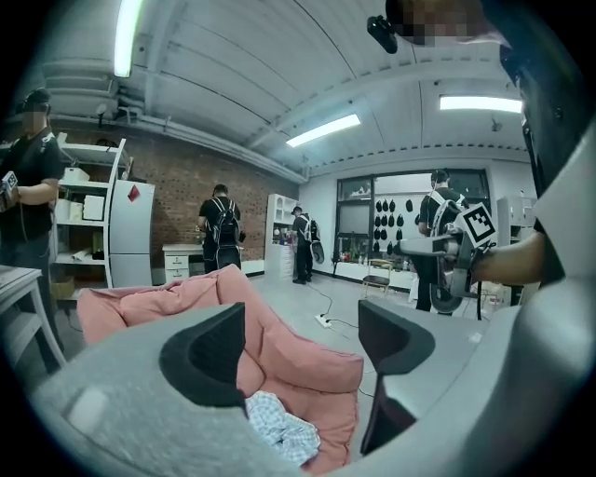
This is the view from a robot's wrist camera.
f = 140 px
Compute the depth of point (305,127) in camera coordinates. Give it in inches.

Depth: 83.1 inches.

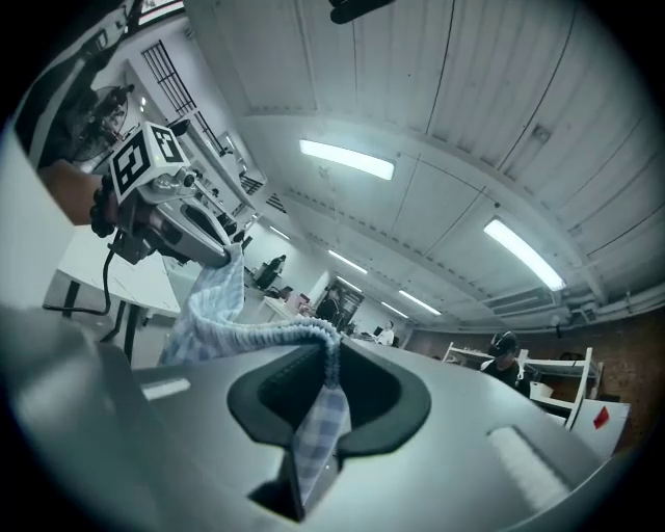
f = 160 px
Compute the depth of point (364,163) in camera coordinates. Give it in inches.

Depth: 54.7 inches.

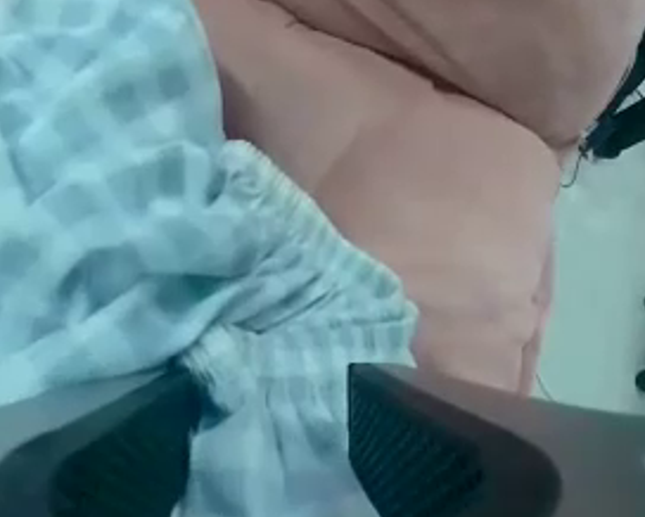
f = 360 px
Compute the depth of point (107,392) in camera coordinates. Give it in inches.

Depth: 2.8 inches.

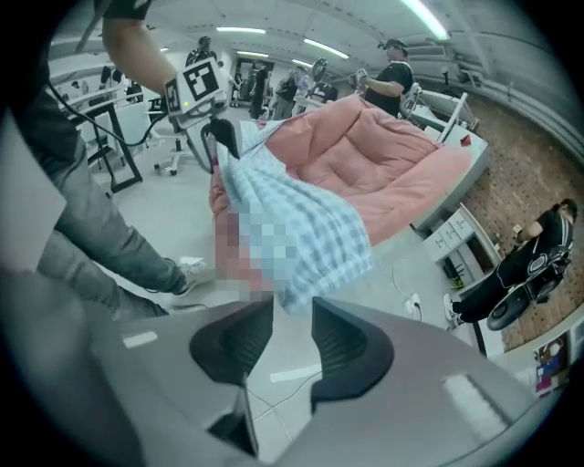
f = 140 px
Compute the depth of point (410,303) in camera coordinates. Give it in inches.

Depth: 32.1 inches.

